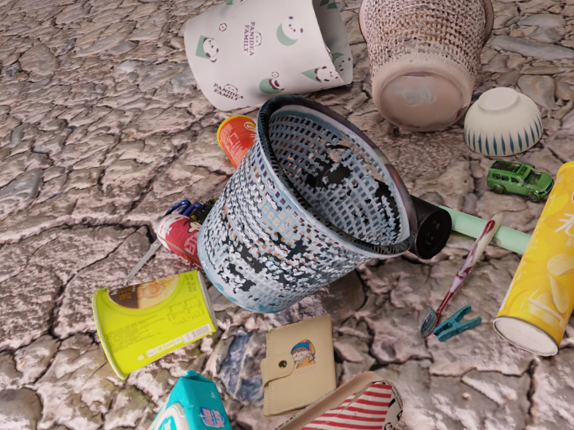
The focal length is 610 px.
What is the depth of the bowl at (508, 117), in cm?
91.1
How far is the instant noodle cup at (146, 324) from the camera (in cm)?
74.8
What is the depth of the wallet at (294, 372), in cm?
69.0
